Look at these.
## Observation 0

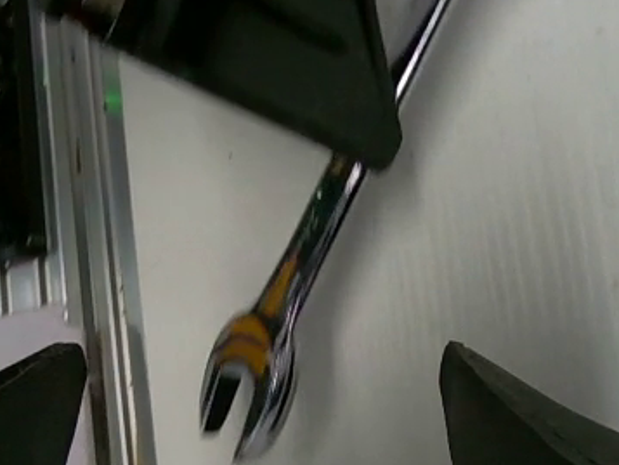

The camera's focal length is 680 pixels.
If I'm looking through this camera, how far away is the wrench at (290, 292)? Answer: About 8.3 in
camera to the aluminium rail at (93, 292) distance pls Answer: About 12.3 in
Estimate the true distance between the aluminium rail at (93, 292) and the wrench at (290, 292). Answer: About 5.5 in
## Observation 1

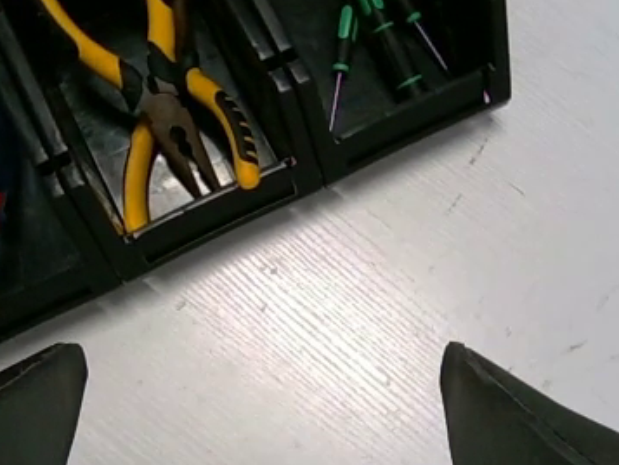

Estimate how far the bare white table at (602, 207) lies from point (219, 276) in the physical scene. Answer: About 9.1 in
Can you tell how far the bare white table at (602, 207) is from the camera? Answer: About 16.2 in
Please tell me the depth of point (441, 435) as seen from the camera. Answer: About 14.5 in
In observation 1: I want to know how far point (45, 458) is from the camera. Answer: About 4.9 in
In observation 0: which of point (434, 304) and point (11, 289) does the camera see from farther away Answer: Point (11, 289)
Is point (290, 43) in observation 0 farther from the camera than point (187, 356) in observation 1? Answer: No
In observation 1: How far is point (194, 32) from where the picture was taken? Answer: About 16.7 in
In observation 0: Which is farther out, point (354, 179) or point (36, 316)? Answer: Point (36, 316)
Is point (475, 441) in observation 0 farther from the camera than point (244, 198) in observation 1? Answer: No
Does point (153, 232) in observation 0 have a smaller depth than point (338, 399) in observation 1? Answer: Yes
